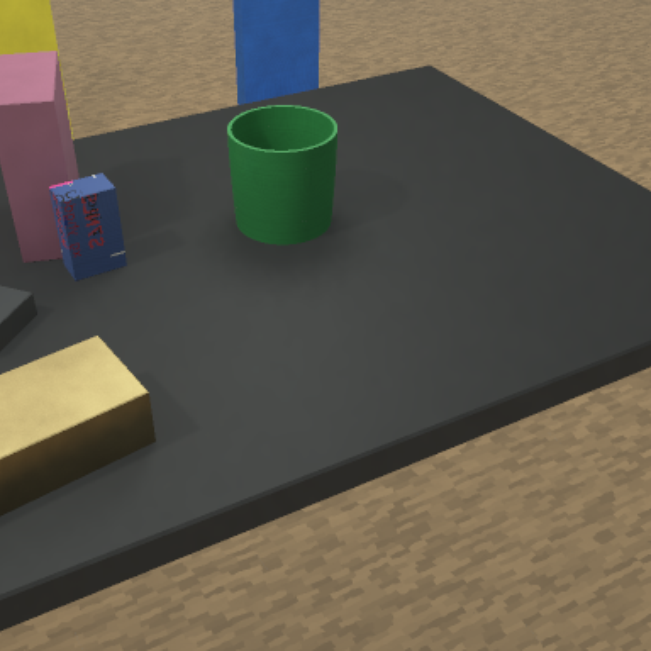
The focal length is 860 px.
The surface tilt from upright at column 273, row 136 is 2°.
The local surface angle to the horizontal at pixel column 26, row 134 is 90°.
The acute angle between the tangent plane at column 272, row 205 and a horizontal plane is 87°.
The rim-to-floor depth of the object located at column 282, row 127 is 3 in.
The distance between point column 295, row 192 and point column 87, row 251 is 7 in.
